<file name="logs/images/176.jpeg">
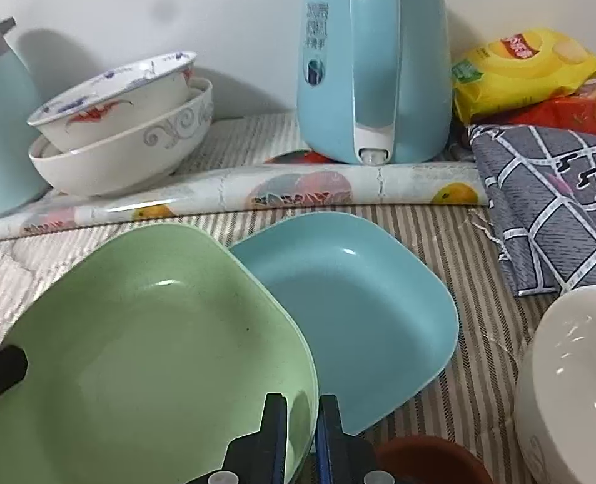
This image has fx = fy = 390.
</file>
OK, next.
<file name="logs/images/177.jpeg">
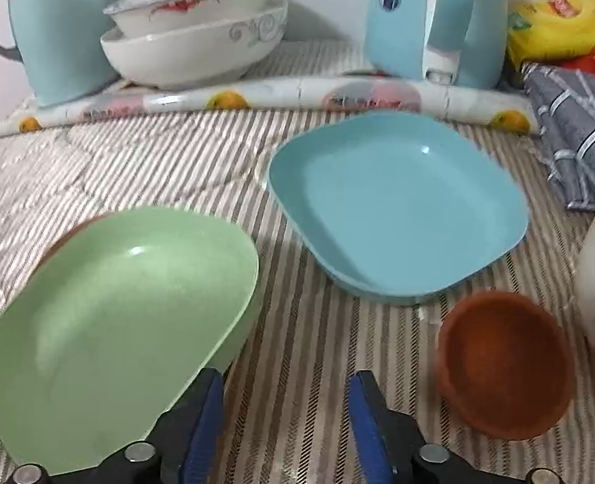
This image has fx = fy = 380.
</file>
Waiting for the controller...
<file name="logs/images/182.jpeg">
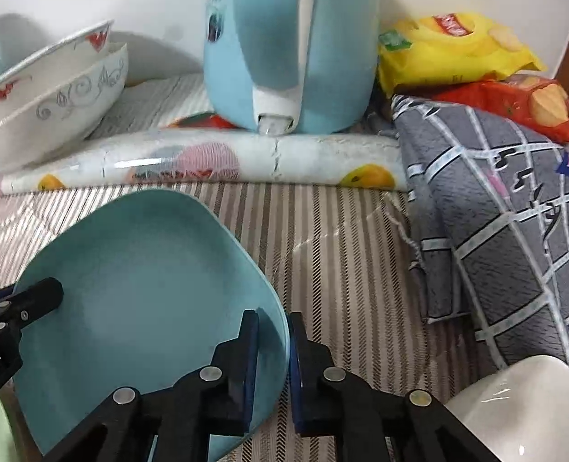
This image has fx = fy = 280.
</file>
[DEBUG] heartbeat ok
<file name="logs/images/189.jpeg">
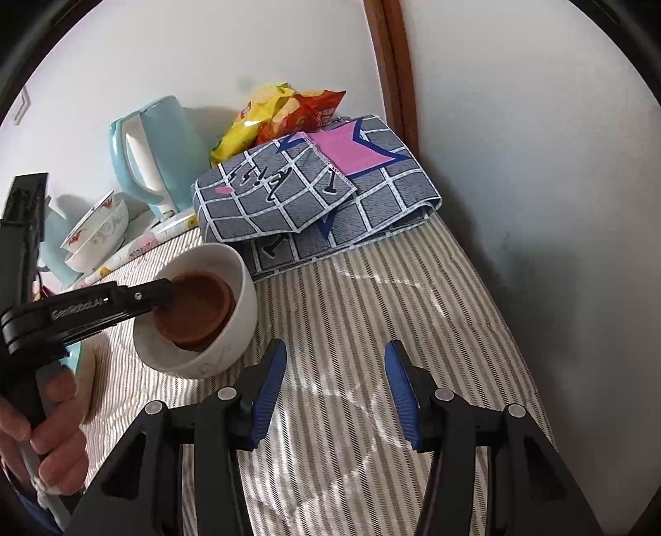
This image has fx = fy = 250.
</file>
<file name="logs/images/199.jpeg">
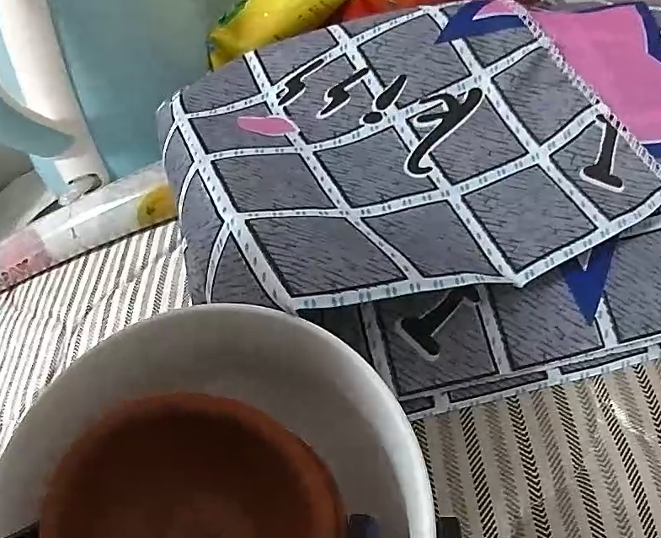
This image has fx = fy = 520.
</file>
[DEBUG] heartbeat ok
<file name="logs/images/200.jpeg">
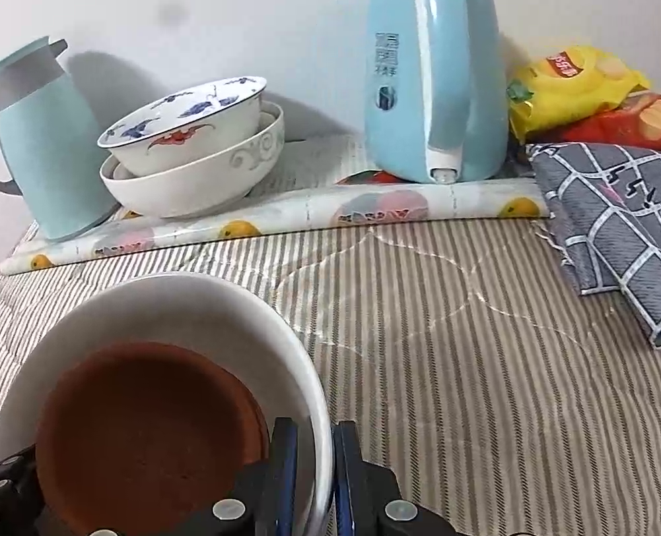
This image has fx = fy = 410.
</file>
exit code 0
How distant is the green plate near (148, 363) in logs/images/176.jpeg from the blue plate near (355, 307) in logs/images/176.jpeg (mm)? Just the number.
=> 125
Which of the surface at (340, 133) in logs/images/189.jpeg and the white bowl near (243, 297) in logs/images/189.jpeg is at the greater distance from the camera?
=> surface at (340, 133) in logs/images/189.jpeg
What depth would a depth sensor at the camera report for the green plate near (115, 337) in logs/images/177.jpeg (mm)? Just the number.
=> 181
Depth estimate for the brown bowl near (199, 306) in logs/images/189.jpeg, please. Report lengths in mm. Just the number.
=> 188
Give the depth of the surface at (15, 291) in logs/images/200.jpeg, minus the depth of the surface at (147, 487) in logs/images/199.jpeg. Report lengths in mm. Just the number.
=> 256
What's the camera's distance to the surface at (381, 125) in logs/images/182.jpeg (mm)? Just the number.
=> 216
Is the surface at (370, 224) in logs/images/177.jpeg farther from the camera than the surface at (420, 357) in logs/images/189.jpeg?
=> Yes
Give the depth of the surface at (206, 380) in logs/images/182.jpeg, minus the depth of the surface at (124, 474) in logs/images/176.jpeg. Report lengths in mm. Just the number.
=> -60
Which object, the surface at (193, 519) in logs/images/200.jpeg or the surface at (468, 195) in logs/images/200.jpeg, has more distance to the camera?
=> surface at (468, 195) in logs/images/200.jpeg
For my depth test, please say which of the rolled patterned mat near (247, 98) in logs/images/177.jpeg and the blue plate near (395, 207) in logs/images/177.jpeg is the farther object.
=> rolled patterned mat
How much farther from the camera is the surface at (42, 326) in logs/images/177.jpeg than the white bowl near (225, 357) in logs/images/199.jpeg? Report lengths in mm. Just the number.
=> 43
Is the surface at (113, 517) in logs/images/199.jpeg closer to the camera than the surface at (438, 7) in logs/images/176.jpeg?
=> Yes
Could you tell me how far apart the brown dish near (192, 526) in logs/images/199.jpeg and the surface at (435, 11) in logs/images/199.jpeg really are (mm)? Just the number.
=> 213
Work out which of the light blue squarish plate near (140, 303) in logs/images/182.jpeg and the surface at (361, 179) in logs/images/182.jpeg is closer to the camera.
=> light blue squarish plate near (140, 303) in logs/images/182.jpeg
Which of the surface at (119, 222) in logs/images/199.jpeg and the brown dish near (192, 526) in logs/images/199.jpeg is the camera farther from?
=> surface at (119, 222) in logs/images/199.jpeg
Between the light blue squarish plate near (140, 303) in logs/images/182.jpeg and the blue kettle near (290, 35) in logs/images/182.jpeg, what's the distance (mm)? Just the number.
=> 155
